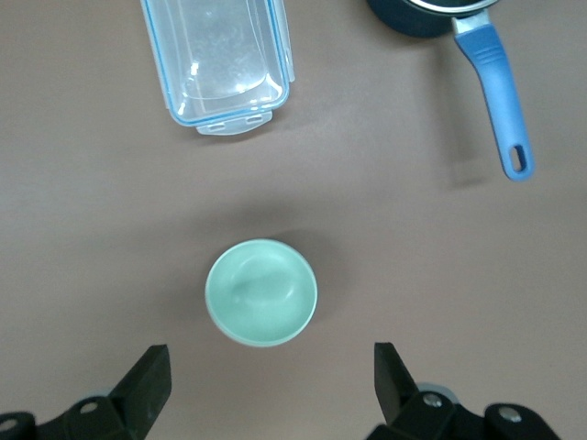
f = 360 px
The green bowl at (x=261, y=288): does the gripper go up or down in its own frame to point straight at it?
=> Down.
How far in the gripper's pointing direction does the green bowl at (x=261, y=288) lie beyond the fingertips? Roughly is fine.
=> Around 31 centimetres.
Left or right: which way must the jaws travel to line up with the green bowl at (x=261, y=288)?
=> Left.
